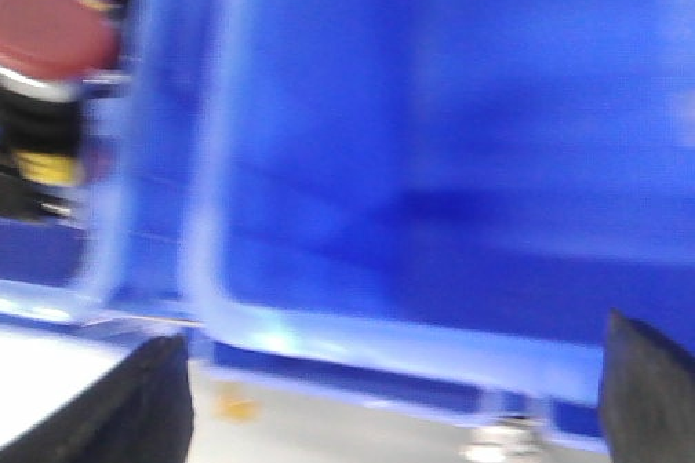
Q: Relative to my gripper, is the dark red button on the left or the right?
A: left
Q: how far forward must the claw go to be level with the dark red button
[cm] Roughly is fine.
A: 10
Q: My hand camera: how far up or down to the dark red button from my aim? [cm] Roughly is fine.
A: 5 up
